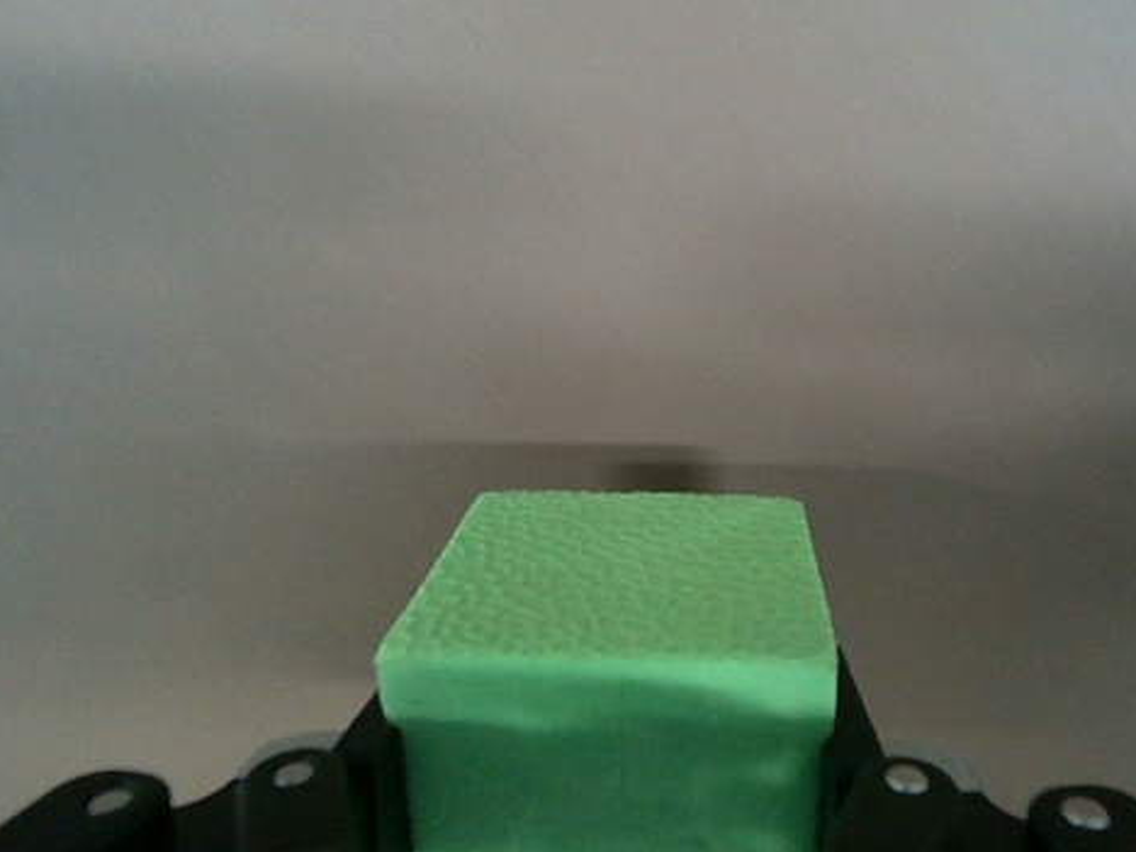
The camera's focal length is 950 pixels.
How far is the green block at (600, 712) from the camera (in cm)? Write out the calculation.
Real size ≈ 5.9 cm
Endpoints: (387, 712), (833, 712)
Apparent size = 833 - 387 = 446 px
Distance = focal length × real size / apparent size = 950 × 5.9 / 446 = 12.6 cm
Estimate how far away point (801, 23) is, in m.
0.19
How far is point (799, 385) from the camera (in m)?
0.21
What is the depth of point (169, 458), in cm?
21.4
